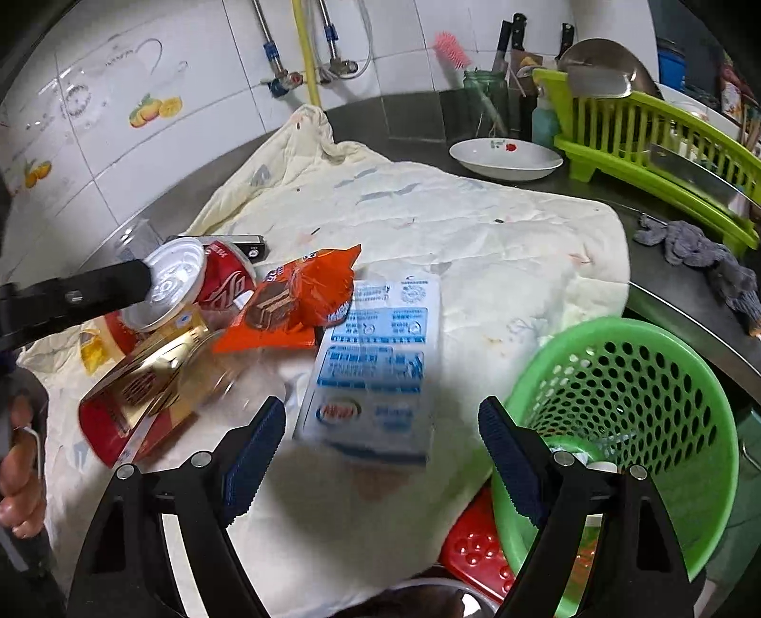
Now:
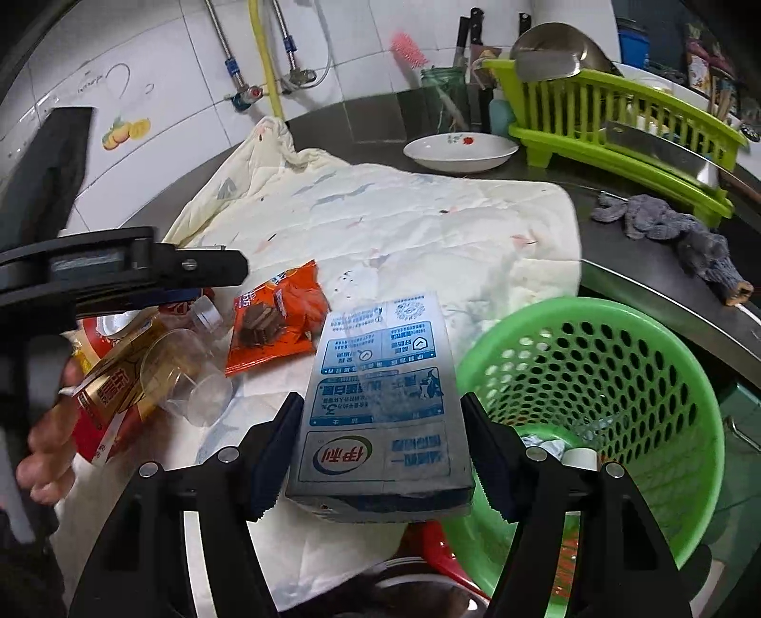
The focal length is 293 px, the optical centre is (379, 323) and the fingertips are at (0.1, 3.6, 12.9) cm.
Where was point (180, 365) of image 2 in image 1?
[222, 366]
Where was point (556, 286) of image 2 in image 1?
[604, 306]
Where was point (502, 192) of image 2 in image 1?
[554, 206]
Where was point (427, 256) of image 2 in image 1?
[491, 268]
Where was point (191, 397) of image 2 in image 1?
[223, 399]
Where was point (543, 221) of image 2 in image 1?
[597, 241]
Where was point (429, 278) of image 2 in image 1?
[494, 290]
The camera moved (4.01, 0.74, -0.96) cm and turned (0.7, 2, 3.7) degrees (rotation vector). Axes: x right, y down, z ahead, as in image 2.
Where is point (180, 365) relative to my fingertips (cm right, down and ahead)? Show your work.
Same point in image 1: (222, 366)
Lens distortion: too large to triangulate
Depth ≈ 16.6 cm
Right of the camera ≈ -13.7 cm
Down from the camera ≈ 2.9 cm
Offset = (right, down, depth) - fingertips = (-13.7, 2.9, 16.6) - (0.1, 3.6, 12.9) = (-13.8, -0.7, 3.7) cm
Between the fingers? no
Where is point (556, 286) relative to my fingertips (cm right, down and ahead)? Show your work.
Same point in image 1: (604, 306)
Lens distortion: too large to triangulate
Depth ≈ 23.0 cm
Right of the camera ≈ 16.1 cm
Down from the camera ≈ -3.3 cm
Offset = (right, down, depth) - fingertips = (16.1, -3.3, 23.0) - (0.1, 3.6, 12.9) = (16.0, -6.9, 10.1) cm
Between the fingers? no
